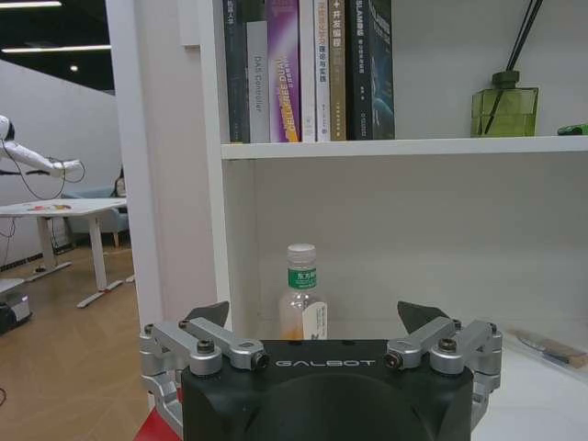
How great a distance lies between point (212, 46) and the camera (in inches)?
16.93

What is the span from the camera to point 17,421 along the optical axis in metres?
1.57

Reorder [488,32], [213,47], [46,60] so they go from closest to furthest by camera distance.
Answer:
[213,47]
[488,32]
[46,60]

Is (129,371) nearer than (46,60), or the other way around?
(129,371)

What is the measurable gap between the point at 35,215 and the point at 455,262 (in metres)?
3.17

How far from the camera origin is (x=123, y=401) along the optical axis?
165.9 centimetres

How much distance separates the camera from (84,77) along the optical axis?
5390 millimetres

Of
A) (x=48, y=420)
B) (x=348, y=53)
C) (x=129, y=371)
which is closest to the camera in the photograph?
(x=348, y=53)

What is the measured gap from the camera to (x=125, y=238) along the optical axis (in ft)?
15.52

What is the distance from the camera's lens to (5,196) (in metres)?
3.58

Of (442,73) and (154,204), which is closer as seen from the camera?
(442,73)

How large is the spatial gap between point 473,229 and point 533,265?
5.44 inches

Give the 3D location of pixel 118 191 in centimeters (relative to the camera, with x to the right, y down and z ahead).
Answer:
(-224.2, -43.3, 458.0)

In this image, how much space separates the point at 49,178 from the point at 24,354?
2.48m

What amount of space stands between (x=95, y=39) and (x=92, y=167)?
209.8 cm

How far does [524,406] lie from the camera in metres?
0.47

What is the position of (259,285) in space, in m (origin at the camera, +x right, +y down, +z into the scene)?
(-0.072, 0.120, 0.729)

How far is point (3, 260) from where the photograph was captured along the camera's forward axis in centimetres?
370.1

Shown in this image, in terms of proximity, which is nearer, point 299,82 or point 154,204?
point 299,82

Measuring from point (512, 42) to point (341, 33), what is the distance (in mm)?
369

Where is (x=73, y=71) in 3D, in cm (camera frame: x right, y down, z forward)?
(-329.2, -229.8, 533.3)

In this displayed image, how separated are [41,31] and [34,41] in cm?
18.1

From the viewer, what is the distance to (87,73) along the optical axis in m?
5.37
